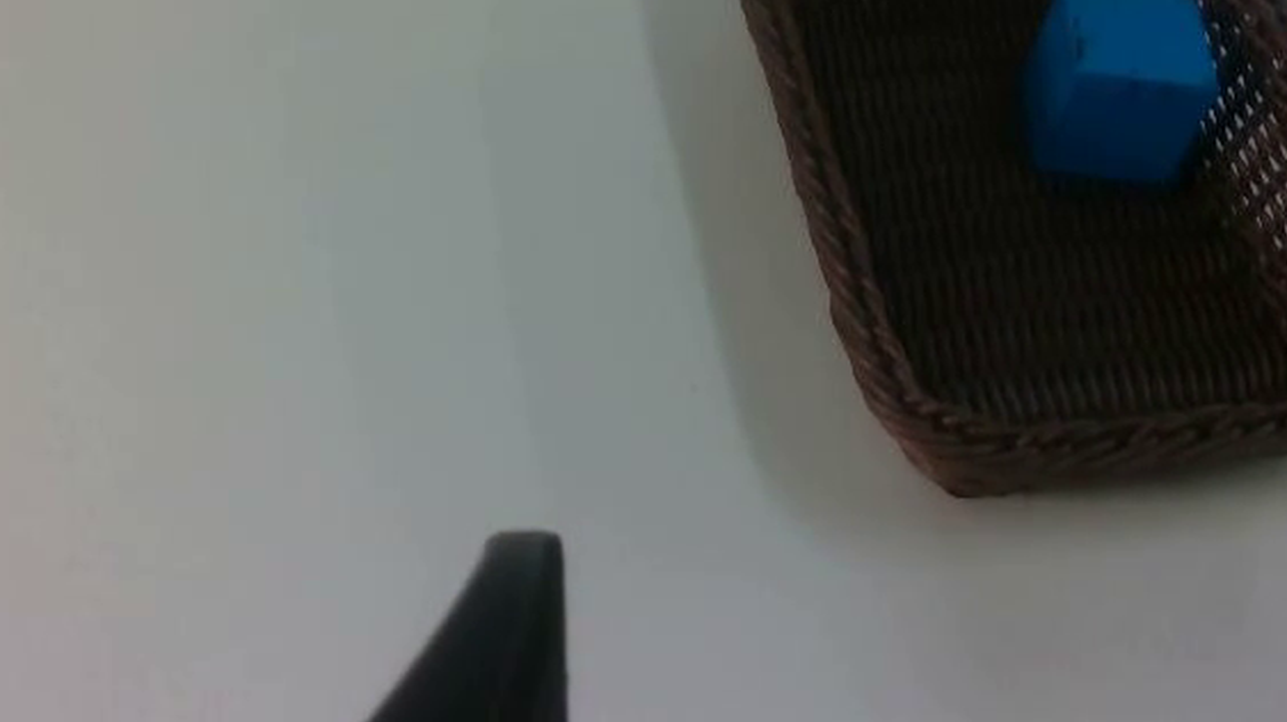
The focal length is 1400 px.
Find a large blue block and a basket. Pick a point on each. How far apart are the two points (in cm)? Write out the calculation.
Large blue block: at (1116, 83), depth ≈ 48.4 cm
Basket: at (798, 126), depth ≈ 45.8 cm
Difference across the image ≈ 11.3 cm
Depth difference = 48.4 - 45.8 = 2.6 cm
Total distance = sqrt(difference across the image^2 + depth difference^2) = sqrt(11.3^2 + 2.6^2) = 11.6 cm
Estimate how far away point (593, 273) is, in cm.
50.7
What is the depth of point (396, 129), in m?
0.555
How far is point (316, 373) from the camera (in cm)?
47.7
